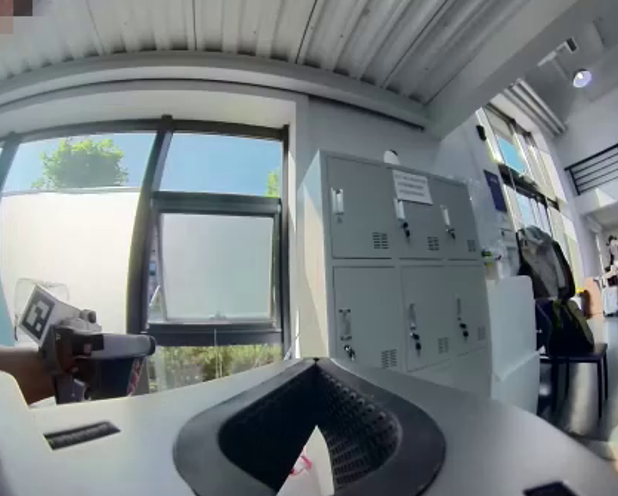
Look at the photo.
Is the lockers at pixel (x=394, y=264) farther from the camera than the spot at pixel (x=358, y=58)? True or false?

false

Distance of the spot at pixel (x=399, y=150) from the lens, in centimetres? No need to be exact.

approx. 162 centimetres

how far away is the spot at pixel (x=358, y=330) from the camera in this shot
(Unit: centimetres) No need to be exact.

approx. 74 centimetres

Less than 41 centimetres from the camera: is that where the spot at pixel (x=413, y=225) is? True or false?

false

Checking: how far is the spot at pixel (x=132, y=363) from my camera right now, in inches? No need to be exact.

approx. 9 inches

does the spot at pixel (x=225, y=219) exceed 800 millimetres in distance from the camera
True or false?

true

